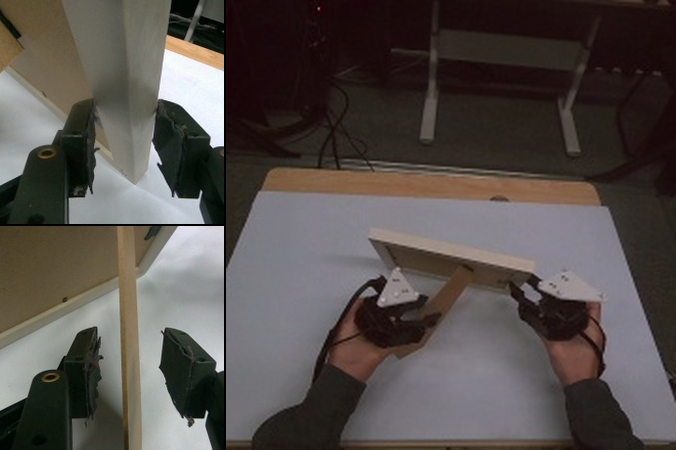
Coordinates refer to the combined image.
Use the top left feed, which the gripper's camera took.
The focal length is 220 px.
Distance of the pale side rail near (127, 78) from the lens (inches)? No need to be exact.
3 inches
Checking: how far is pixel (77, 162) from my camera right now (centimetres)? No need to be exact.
7 centimetres
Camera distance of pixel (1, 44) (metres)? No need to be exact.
0.13 metres
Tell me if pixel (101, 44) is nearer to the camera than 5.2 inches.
yes
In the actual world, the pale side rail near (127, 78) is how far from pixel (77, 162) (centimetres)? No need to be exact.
3 centimetres
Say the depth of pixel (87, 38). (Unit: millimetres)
67 millimetres
